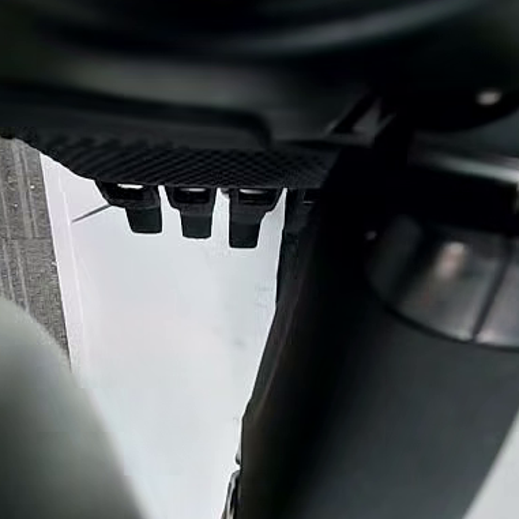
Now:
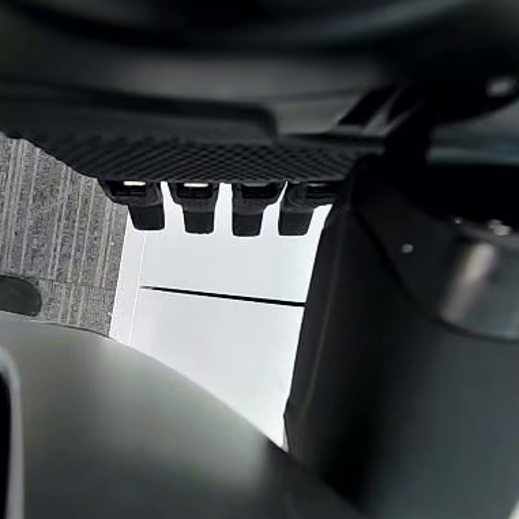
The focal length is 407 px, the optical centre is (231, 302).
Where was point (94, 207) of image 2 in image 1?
[0, 151]
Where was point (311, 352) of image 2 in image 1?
on the gripper
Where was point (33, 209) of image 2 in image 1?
out of view
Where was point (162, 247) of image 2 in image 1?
hidden
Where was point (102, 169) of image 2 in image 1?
on the gripper
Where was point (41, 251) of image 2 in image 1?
out of view
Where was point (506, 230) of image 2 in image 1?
moved
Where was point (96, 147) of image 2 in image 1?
on the gripper
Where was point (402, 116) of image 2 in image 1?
on the gripper
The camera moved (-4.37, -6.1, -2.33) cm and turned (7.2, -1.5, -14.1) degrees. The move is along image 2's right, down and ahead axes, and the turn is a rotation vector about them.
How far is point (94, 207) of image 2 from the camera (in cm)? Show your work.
Same point in image 1: (0, 151)
Lens distortion: small
Corrected for the turn = (0, 151) rotated by (-7.2, 1.5, 14.1) degrees = (59, 161)
Disparity in y = 161 - 207 = -46 px
Pixels from centre = 161 - 302 = -141 px
Depth = (focal length * move down - pixels from centre * move ahead) / disparity = (407 * (-6.1) - (-141) * (-2.33)) / (-46) = (-2482.7 - 328.53) / (-46) = -2811.23 / (-46) = 61.1 cm
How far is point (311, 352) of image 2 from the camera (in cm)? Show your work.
Same point in image 1: it moves with the camera, so can't triangulate
Depth ≈ 6.1 cm
